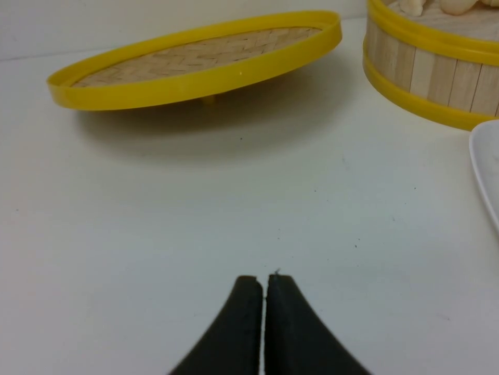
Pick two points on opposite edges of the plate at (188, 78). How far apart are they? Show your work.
Physical size ≈ 22.0 cm
Edge pixels: (52, 95), (341, 32)
Size in the image = √((341 - 52)² + (95 - 32)²) = 296 px
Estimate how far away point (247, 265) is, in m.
0.29
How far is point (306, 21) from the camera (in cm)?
45.0
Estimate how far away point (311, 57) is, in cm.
33.4
